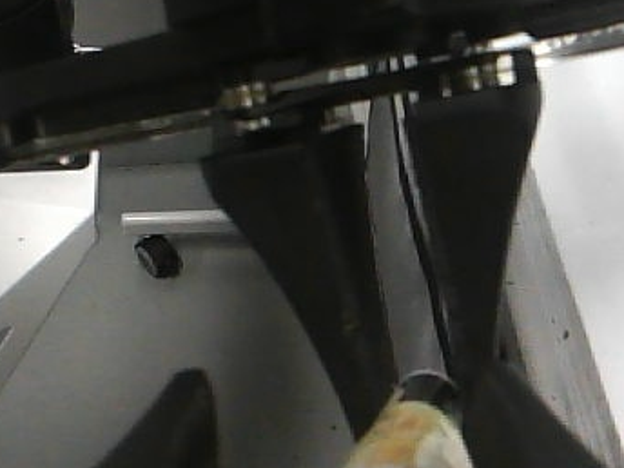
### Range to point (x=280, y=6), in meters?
0.151 m

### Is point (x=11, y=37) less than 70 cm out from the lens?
Yep

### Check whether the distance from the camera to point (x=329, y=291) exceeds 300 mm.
Nope

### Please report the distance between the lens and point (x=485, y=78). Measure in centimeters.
15.8 cm

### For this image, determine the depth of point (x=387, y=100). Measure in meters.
0.179 m

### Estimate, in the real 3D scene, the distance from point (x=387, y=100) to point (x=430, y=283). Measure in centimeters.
3.9 cm

